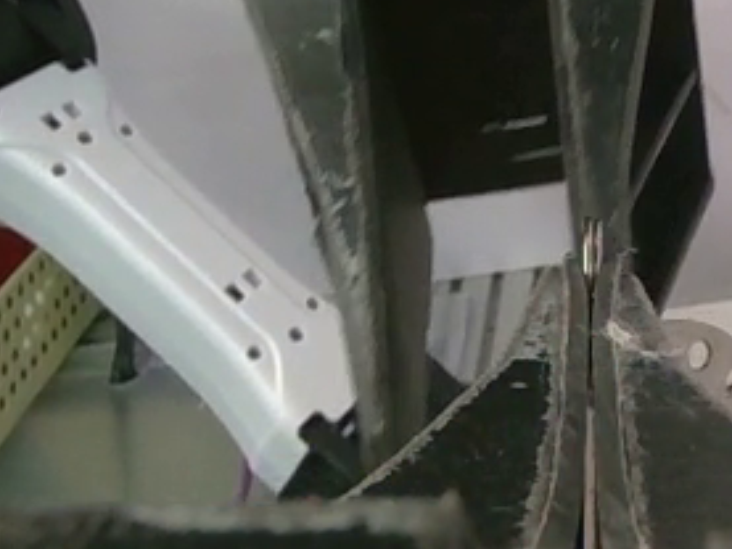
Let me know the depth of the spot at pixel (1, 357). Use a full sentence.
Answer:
Seen from the camera, the spot at pixel (1, 357) lies at a depth of 79.5 centimetres.
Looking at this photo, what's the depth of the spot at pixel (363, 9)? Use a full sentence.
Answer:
The range from the camera to the spot at pixel (363, 9) is 18.1 centimetres.
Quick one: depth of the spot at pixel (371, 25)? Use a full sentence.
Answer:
From the viewpoint of this photo, the spot at pixel (371, 25) is 18.7 centimetres away.
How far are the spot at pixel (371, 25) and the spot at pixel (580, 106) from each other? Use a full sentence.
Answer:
The real-world distance between the spot at pixel (371, 25) and the spot at pixel (580, 106) is approximately 4.1 centimetres.
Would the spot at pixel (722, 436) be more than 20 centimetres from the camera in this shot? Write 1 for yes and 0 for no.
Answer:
0
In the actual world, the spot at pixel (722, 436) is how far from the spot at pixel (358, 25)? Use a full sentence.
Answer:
The straight-line distance between the spot at pixel (722, 436) and the spot at pixel (358, 25) is 10.4 centimetres.
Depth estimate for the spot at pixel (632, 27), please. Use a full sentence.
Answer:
The camera is separated from the spot at pixel (632, 27) by 16.5 centimetres.
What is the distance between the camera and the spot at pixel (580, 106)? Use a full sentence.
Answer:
The spot at pixel (580, 106) lies at roughly 16.5 centimetres from the camera.
